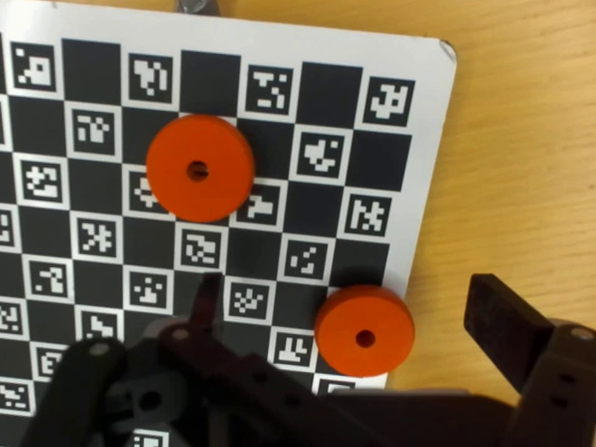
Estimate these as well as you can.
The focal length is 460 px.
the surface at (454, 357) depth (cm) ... 20.2
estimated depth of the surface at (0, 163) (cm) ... 15.8
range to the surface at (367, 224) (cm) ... 16.8
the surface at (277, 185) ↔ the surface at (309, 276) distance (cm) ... 3.8
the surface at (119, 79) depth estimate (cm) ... 15.0
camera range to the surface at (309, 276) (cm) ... 17.5
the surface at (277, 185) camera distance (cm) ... 16.3
